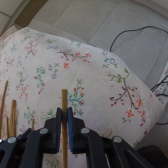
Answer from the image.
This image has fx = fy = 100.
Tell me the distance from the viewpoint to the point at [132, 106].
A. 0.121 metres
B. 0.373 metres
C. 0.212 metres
A. 0.121 metres
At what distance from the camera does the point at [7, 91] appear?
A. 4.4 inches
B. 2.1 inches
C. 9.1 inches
C. 9.1 inches
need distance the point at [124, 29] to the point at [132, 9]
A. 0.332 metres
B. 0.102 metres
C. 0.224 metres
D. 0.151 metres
D. 0.151 metres
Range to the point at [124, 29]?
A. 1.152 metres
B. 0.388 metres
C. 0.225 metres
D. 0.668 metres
B. 0.388 metres
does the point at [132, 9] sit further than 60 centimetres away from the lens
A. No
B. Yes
A. No
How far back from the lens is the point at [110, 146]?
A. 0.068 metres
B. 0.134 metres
A. 0.068 metres
